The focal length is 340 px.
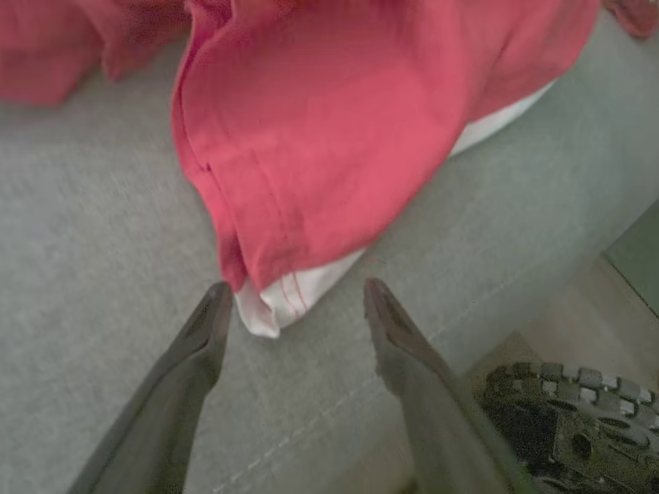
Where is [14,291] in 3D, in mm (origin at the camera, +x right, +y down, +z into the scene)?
(-102, 14, 96)

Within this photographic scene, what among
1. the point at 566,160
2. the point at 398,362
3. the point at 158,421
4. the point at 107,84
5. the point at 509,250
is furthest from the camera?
the point at 566,160

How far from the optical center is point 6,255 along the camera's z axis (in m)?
0.10

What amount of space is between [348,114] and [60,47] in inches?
4.25

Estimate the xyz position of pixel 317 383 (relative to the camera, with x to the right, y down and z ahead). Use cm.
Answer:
(-0.5, 5.2, 12.6)

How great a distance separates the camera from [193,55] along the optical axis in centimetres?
11.4

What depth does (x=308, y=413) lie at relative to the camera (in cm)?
12.2

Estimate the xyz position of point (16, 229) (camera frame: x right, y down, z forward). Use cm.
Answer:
(-10.6, -0.6, 10.1)

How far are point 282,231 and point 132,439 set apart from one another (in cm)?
7.2

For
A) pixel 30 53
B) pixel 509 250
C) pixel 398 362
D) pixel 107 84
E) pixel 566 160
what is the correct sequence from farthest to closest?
1. pixel 566 160
2. pixel 509 250
3. pixel 107 84
4. pixel 30 53
5. pixel 398 362

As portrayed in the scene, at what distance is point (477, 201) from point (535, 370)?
31.2cm

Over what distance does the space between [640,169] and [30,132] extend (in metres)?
0.37

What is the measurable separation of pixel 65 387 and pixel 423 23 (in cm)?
19.3

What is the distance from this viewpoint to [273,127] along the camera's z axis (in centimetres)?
13.4

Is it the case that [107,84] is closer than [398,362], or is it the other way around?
[398,362]

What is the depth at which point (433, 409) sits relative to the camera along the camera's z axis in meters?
0.07

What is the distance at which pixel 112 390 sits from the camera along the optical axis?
98 mm

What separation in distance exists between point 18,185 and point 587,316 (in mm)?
799

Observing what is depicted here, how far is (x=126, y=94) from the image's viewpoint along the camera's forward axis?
0.430 feet

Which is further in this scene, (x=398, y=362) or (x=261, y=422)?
(x=261, y=422)

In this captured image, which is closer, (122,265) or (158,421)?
(158,421)

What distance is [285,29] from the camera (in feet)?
0.46

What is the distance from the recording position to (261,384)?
0.12 m
